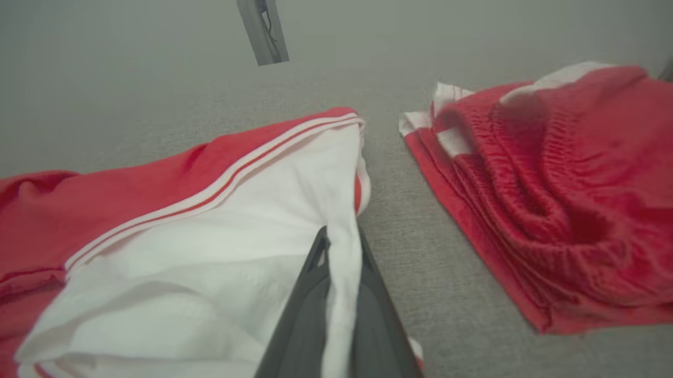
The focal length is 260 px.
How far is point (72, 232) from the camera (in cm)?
13.0
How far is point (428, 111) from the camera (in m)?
0.188
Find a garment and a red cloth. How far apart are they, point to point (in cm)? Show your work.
Garment: pixel (162, 244), depth ~ 11.5 cm
Red cloth: pixel (557, 196), depth ~ 10.0 cm
Offset across the image ~ 16.7 cm
Depth offset = 11.5 - 10.0 = 1.5 cm
Total distance = sqrt(offset across the image**2 + depth offset**2) = sqrt(16.7**2 + 1.5**2) = 16.8 cm
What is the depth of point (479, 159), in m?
0.128
